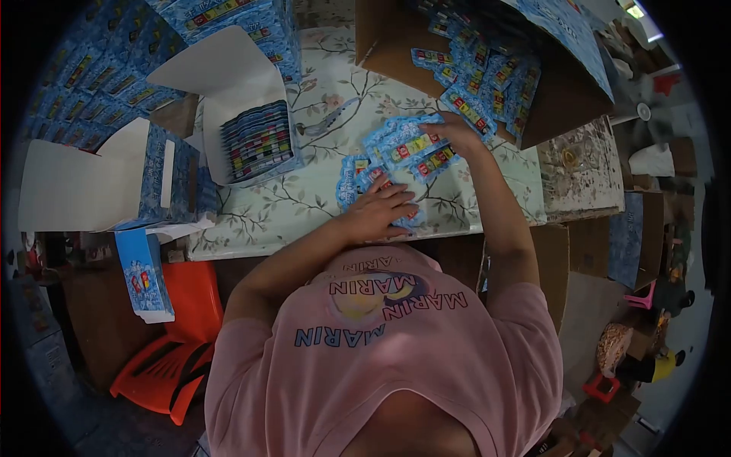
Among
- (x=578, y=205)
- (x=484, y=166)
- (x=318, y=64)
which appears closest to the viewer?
(x=484, y=166)

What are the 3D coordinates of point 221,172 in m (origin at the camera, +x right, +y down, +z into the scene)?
(-0.282, -0.127, 0.393)

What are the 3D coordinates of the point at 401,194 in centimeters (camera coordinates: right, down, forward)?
(7.5, -8.0, 44.7)

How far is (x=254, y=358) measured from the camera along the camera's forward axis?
189mm

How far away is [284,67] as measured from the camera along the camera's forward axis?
0.366 metres

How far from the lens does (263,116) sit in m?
0.378

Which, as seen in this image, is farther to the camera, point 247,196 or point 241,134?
point 247,196

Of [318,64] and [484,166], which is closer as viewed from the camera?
[484,166]

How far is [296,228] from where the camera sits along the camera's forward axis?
45.4cm

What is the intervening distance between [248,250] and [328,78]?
41.4cm

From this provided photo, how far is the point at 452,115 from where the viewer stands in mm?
398

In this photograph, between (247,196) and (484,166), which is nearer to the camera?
(484,166)

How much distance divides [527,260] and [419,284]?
19.6 centimetres

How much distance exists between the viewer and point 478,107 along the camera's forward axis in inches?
17.27

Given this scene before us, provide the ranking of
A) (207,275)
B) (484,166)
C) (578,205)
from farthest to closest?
(207,275)
(578,205)
(484,166)

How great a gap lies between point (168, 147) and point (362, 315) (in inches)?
15.73

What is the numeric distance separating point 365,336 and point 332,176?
33.0 centimetres

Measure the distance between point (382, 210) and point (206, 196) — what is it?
348 millimetres

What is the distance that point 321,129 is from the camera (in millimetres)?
446

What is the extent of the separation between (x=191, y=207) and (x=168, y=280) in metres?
0.534

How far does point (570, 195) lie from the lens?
47.7cm

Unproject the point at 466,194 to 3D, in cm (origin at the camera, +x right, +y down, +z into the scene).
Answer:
(22.3, -9.0, 46.8)

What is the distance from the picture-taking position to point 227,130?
0.378 meters
